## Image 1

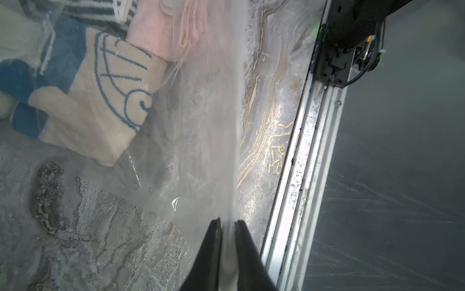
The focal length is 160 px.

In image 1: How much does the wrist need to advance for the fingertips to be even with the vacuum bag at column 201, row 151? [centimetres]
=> around 19.4 centimeters
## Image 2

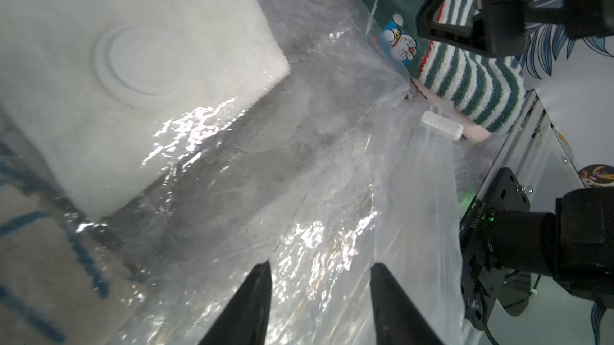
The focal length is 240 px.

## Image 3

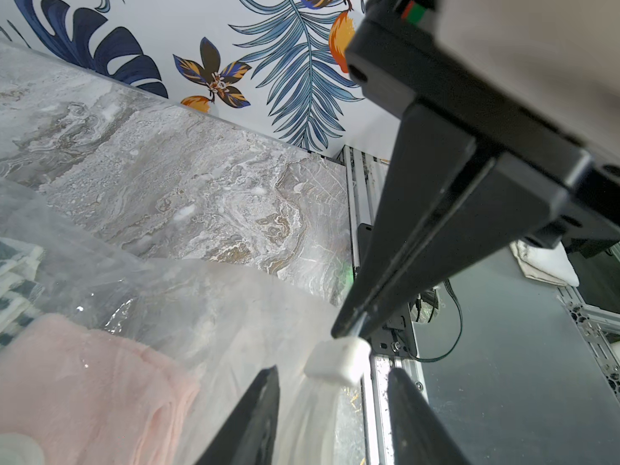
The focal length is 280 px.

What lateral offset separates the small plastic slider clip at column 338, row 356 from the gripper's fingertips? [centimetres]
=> right by 0.1 centimeters
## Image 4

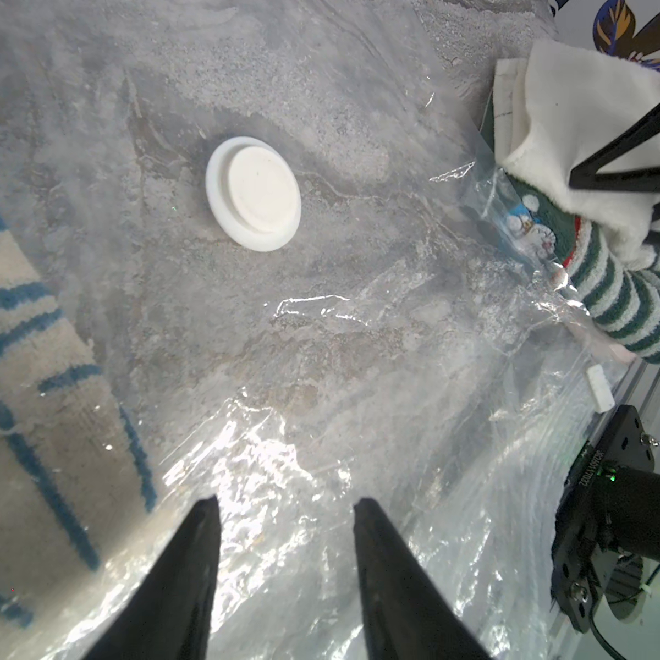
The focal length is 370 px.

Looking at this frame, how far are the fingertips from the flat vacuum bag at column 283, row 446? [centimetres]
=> around 9.3 centimeters
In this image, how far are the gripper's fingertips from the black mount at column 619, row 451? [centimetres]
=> around 40.5 centimeters
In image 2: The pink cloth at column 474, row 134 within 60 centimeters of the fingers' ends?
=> yes
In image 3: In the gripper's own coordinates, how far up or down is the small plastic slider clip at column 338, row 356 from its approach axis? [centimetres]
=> up by 1.2 centimeters
